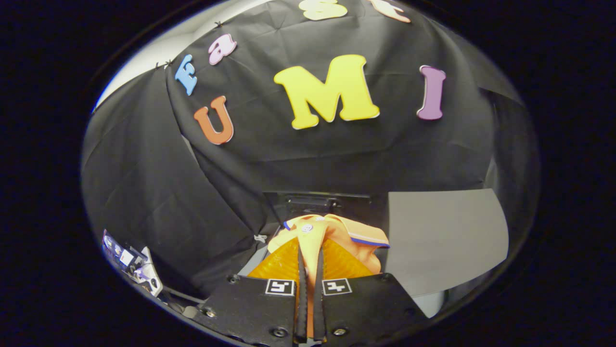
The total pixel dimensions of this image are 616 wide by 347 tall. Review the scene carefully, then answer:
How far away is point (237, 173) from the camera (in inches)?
36.00

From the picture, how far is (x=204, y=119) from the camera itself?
0.697m

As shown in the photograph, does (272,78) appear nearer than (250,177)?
Yes

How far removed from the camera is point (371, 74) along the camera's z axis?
16.75 inches

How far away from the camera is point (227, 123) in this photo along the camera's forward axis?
27.62 inches

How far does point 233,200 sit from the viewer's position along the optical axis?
1090mm

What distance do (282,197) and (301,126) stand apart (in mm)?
358

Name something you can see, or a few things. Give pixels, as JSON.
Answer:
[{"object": "grey flat panel", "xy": [445, 236]}, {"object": "orange garment", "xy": [332, 233]}]

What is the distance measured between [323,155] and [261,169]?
0.387m

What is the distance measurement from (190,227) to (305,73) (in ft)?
4.390

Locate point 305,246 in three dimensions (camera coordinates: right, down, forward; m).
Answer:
(-0.006, 0.070, 0.119)

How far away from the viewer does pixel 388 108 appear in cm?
50.6

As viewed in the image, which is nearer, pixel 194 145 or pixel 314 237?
pixel 314 237

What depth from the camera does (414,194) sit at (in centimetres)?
32.9

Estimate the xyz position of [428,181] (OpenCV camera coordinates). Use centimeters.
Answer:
(63.9, 4.0, 68.1)

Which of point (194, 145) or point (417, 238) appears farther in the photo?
point (194, 145)

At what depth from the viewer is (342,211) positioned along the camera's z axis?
47.1cm

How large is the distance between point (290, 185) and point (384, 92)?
739 mm
